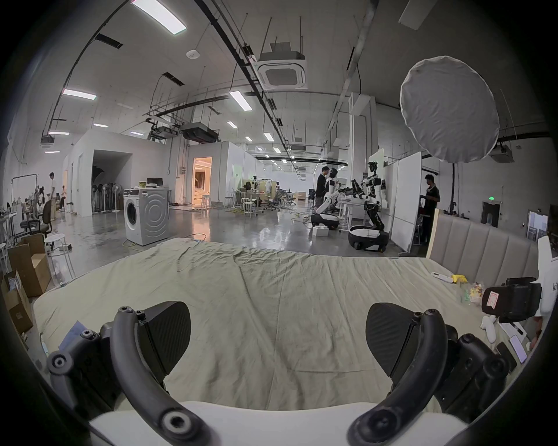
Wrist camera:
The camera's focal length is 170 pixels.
Q: So is the spot at pixel (226, 323) further from the camera than 30 centimeters, would you say? True or false?
A: True.
Q: I want to know how far the spot at pixel (324, 179) is from the camera. (Unit: centimeters) Use a full sentence.
A: From the lens, the spot at pixel (324, 179) is about 428 centimeters away.
Q: What's the camera depth reading for the spot at pixel (177, 212) (centimeters)? Use a full sentence.
A: The camera's distance to the spot at pixel (177, 212) comes out to 533 centimeters.
Q: Looking at this photo, what's the depth of the spot at pixel (164, 138) (centimeters)? Use a full sentence.
A: Seen from the camera, the spot at pixel (164, 138) lies at a depth of 571 centimeters.
Q: What distance separates the spot at pixel (257, 219) from the camera (centimeters)? Use a full sentence.
A: The depth of the spot at pixel (257, 219) is 495 centimeters.
Q: From the viewpoint of this shot, is the spot at pixel (298, 77) under 200 centimeters away? True or false?
A: False.
Q: Distance, the spot at pixel (257, 219) to the spot at pixel (164, 138) (centimeters)? Use a full sentence.
A: As the crow flies, the spot at pixel (257, 219) to the spot at pixel (164, 138) is 598 centimeters.
Q: please estimate depth for the spot at pixel (286, 86)
(Unit: centimeters) Use a full sentence.
A: In camera coordinates, the spot at pixel (286, 86) has a depth of 287 centimeters.
